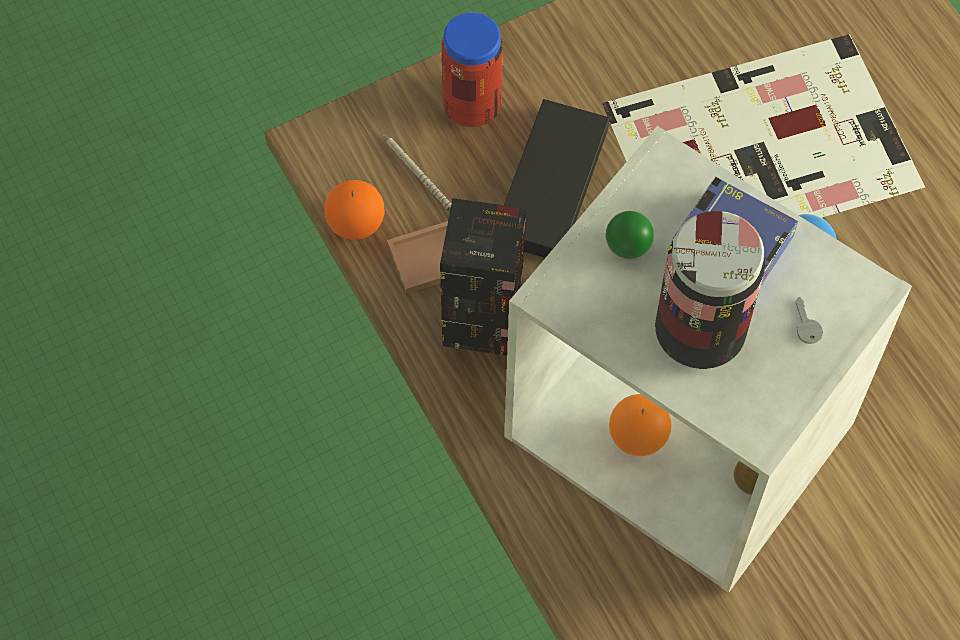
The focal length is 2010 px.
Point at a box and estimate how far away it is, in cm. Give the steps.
Pixel: (556, 172)
Opposite edges: (518, 167), (585, 190)
Span in pixels = √((585 - 518)² + (190 - 167)²) = 71 px
Actual span ≈ 7.7 cm
Distance from the camera = focal length · actual span / span in pixels = 2010 · 7.7 / 71 = 218.0 cm
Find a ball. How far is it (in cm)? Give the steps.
Pixel: (629, 234)
Opposite edges: (606, 235), (653, 235)
Span in pixels = 653 - 606 = 47 px
Actual span ≈ 4.1 cm
Distance from the camera = focal length · actual span / span in pixels = 2010 · 4.1 / 47 = 175.3 cm
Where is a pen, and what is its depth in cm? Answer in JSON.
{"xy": [418, 172], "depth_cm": 217.6}
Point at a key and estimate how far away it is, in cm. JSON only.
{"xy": [807, 326], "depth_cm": 176.1}
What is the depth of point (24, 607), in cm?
293.4
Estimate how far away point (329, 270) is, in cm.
318.4
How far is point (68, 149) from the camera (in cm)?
328.2
